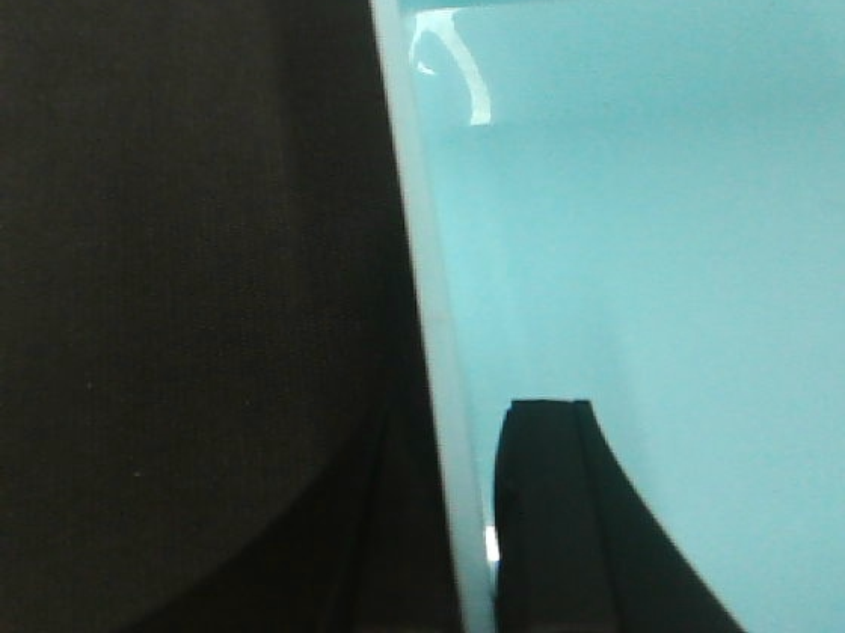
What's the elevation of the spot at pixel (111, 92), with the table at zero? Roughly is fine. 0 centimeters
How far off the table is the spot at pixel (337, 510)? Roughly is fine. 15 centimeters
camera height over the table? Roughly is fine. 24 centimeters
